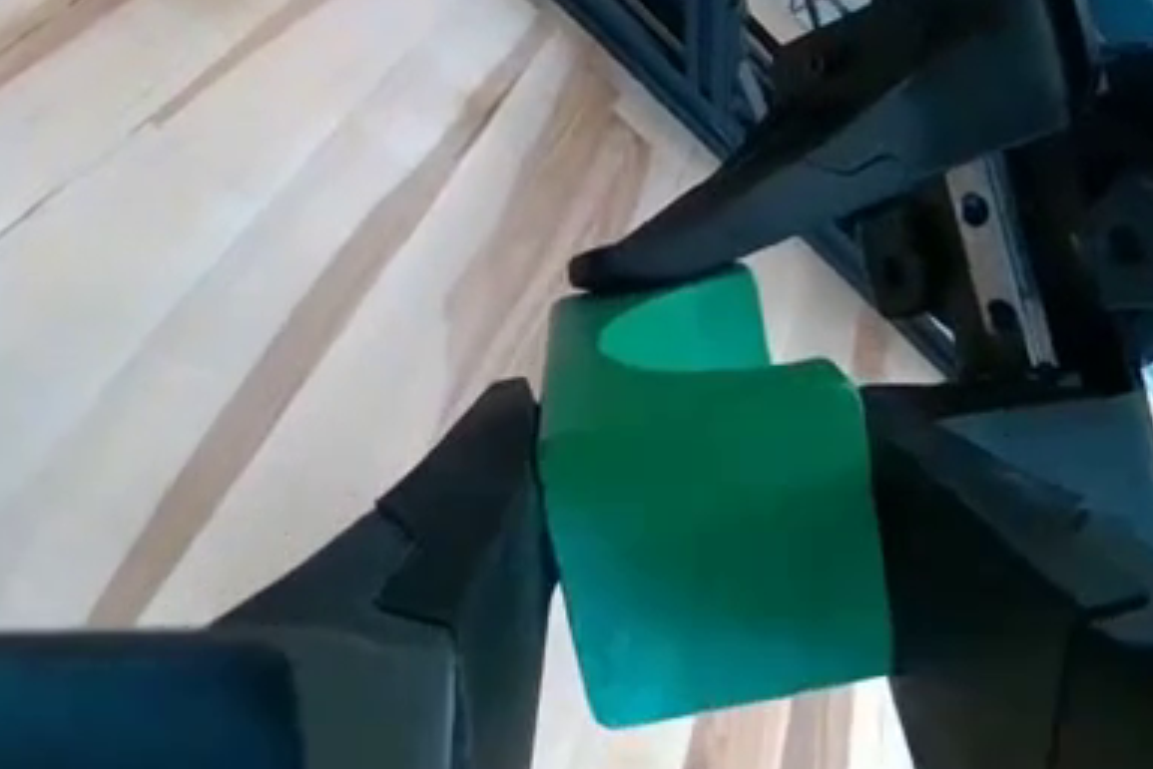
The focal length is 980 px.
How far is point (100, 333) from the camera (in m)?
0.264
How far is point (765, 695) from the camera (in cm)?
9.0
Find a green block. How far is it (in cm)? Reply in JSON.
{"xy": [705, 441], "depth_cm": 8.7}
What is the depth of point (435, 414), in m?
0.323
